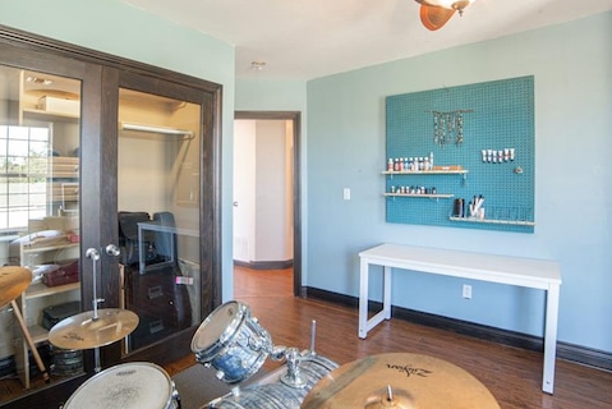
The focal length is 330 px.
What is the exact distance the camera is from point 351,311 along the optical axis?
11.4ft

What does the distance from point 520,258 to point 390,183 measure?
3.94ft

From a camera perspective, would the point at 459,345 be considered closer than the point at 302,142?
Yes

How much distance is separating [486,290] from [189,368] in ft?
7.89

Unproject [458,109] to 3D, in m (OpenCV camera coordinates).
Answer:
(1.29, -0.83, 2.94)

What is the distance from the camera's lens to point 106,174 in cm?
195

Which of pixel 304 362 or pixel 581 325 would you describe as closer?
pixel 304 362

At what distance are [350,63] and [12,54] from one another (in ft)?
8.74

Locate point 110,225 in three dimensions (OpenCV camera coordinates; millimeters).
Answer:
(-1236, 129, 2007)

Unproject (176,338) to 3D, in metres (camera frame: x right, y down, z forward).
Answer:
(-0.98, 1.00, 2.47)

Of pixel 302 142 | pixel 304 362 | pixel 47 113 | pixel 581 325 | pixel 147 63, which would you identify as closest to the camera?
pixel 304 362

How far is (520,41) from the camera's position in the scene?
104 inches

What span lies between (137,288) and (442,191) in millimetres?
2620

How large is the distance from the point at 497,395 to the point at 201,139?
2622mm

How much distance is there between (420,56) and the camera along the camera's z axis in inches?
121

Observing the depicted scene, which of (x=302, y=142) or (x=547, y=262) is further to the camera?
(x=302, y=142)

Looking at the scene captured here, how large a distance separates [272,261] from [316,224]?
5.41 feet

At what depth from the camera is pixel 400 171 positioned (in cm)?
315

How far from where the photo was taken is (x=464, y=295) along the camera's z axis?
298cm

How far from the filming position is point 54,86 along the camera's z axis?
1767 millimetres

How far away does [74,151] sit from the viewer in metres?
1.85

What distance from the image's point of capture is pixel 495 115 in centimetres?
279

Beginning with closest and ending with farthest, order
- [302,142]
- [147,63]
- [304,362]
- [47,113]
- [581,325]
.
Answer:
[304,362] → [47,113] → [147,63] → [581,325] → [302,142]
